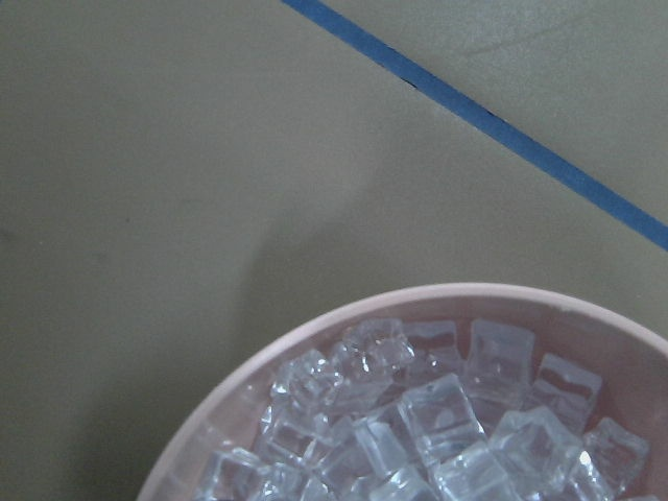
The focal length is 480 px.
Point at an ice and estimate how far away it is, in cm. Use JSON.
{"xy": [565, 386], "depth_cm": 18.2}
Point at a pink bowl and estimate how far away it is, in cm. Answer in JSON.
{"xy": [580, 331], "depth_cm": 15.2}
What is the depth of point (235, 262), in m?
0.231
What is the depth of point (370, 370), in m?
0.183
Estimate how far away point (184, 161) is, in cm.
23.2
